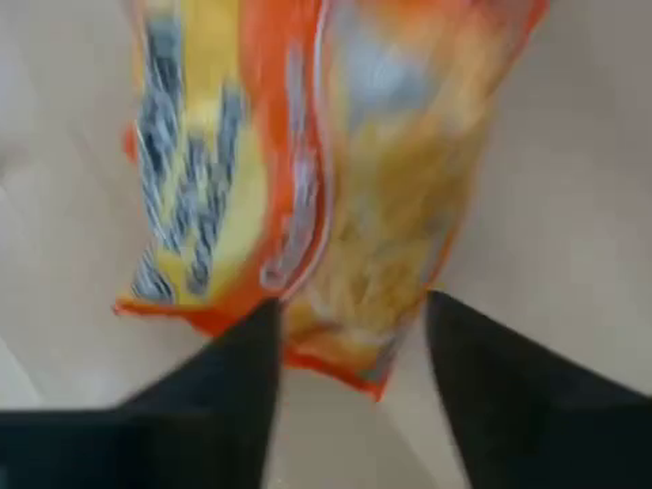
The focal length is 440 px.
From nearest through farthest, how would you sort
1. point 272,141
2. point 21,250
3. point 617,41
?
point 272,141, point 617,41, point 21,250

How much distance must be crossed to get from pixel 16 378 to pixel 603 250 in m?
0.279

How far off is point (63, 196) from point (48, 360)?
0.272 ft

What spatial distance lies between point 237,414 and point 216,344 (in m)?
0.017

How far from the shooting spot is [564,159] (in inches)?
6.87

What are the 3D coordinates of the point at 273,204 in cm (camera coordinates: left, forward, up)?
(1.4, 11.3, 1.0)

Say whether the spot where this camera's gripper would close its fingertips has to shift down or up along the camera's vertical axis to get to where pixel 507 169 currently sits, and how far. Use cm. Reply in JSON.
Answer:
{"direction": "up", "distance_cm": 4.9}

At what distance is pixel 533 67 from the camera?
17.1 cm

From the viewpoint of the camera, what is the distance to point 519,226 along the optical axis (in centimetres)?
18.0

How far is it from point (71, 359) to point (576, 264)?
0.766 ft

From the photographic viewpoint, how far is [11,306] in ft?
0.692

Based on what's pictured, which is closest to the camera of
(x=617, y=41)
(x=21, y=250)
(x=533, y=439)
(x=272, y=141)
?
(x=533, y=439)

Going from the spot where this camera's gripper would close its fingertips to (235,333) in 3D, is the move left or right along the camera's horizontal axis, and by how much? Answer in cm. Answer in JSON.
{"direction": "left", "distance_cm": 2.4}

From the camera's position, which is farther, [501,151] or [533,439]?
[501,151]

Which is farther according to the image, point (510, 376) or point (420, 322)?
point (420, 322)

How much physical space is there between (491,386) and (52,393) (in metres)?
0.223

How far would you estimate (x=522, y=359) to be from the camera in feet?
0.234

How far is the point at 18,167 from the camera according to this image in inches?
7.88

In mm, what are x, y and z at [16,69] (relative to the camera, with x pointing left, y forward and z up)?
(141, 194, 80)

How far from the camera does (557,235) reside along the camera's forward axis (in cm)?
17.9

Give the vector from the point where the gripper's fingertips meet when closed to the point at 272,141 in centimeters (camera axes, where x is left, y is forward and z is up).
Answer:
(2.0, 0.1, 4.5)

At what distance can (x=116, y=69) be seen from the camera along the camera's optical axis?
7.44 inches

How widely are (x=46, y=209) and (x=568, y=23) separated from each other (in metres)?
0.235

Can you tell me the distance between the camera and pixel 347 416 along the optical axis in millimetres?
200

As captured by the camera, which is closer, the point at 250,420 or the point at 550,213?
the point at 250,420

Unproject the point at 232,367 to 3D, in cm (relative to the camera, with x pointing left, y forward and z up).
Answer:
(1.5, 6.8, -1.9)

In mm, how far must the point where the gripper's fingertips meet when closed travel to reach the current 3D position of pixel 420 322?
88
